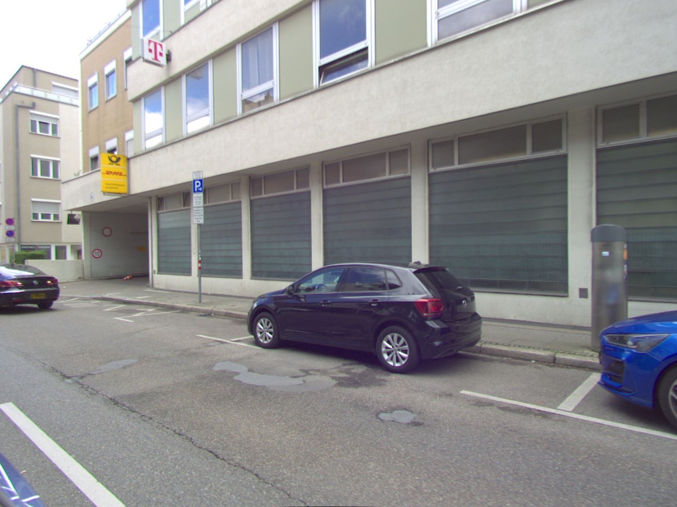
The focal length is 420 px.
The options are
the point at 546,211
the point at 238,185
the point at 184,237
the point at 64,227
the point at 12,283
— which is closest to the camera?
the point at 546,211

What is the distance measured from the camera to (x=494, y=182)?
350 inches

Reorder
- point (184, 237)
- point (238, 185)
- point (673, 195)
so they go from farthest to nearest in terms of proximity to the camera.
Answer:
1. point (184, 237)
2. point (238, 185)
3. point (673, 195)

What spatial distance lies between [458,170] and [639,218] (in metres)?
3.44

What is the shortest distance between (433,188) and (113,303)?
12.3 metres

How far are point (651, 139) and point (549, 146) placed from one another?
1604 millimetres

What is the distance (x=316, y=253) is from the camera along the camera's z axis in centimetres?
1218

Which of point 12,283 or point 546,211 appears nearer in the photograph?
point 546,211

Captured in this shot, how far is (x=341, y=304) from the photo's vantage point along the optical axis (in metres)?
5.92

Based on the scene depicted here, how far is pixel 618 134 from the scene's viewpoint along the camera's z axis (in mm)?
7496

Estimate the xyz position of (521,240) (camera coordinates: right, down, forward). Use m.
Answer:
(3.72, -0.25, 8.65)

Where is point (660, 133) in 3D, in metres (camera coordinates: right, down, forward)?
(5.34, -1.94, 7.10)

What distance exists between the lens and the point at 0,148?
28.2 m

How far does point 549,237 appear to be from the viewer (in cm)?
826

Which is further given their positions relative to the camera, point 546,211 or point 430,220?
point 430,220

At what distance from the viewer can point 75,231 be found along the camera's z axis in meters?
28.6

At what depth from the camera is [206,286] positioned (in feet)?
52.3

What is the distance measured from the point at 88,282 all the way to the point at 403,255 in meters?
21.5

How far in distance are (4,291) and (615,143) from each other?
15.1 meters

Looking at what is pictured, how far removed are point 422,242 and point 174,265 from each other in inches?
463

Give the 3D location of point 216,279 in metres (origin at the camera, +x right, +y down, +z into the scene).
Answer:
(-4.53, 0.94, 15.61)

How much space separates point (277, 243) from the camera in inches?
525
